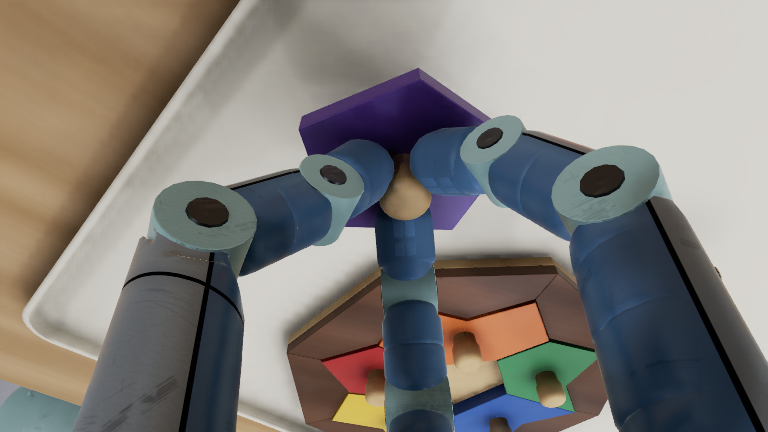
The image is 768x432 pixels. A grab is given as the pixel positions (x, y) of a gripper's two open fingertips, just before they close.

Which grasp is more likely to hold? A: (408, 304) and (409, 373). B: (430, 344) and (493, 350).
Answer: B

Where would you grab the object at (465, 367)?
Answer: [[430, 345], [499, 336]]

